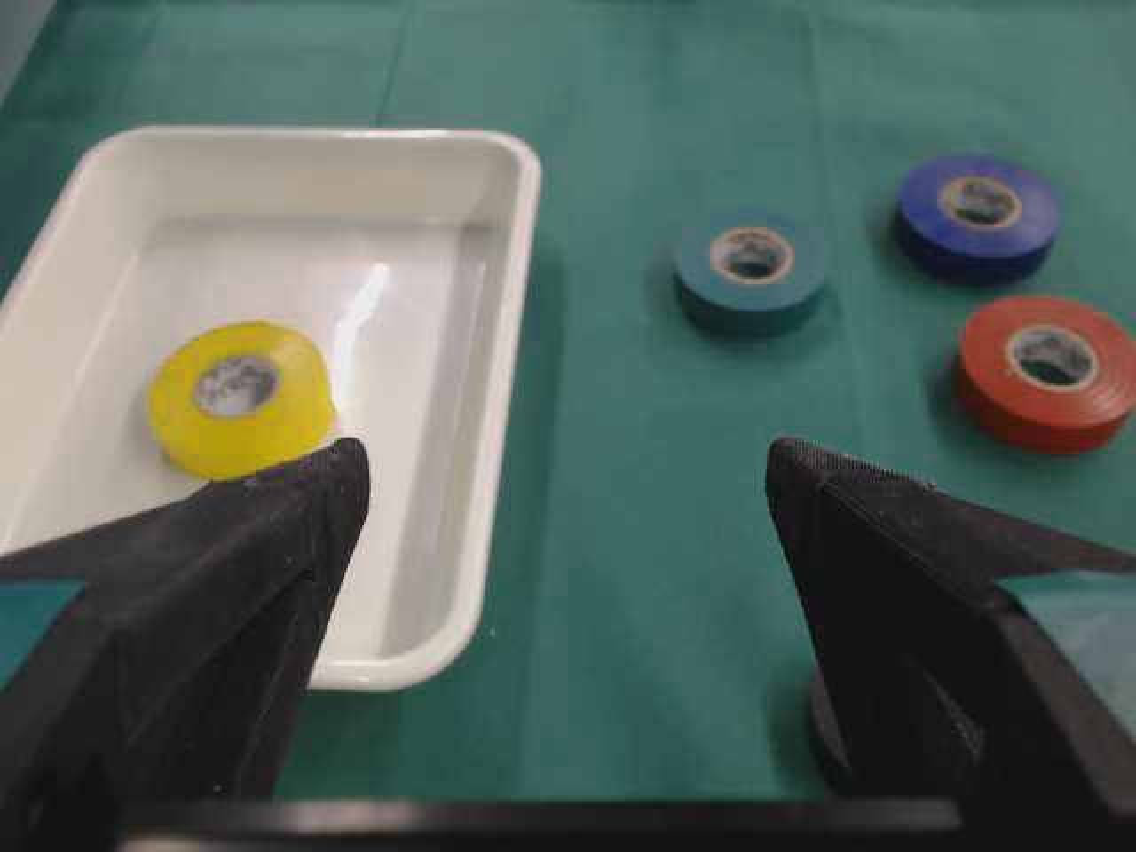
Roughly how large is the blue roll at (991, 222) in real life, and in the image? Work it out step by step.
Physical size ≈ 7.3 cm
Edges: (898, 203), (1054, 235)
Apparent size = √((1054 − 898)² + (235 − 203)²) = 159 px
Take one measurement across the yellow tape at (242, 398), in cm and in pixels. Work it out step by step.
Physical size ≈ 7.4 cm
Edges: (153, 427), (325, 370)
Apparent size = √((325 − 153)² + (427 − 370)²) = 181 px
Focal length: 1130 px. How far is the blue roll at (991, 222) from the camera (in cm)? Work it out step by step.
Depth = focal length × physical size / apparent size = 1130 × 7.3 / 159 = 51.9 cm
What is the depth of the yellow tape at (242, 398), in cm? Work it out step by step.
Depth = focal length × physical size / apparent size = 1130 × 7.4 / 181 = 46.2 cm
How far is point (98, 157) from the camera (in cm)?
56.1
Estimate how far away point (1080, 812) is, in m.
0.086
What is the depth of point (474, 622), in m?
0.387
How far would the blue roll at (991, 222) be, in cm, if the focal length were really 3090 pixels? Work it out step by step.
Depth = focal length × physical size / apparent size = 3090 × 7.3 / 159 = 141.9 cm
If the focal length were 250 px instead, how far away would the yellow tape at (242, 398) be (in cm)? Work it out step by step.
Depth = focal length × physical size / apparent size = 250 × 7.4 / 181 = 10.2 cm
